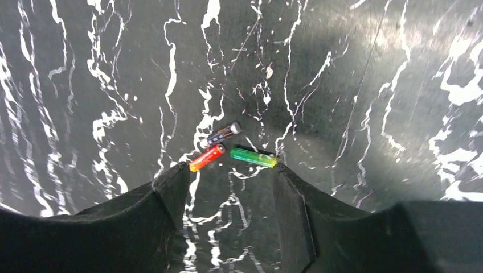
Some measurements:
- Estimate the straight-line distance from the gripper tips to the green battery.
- 7.7 cm
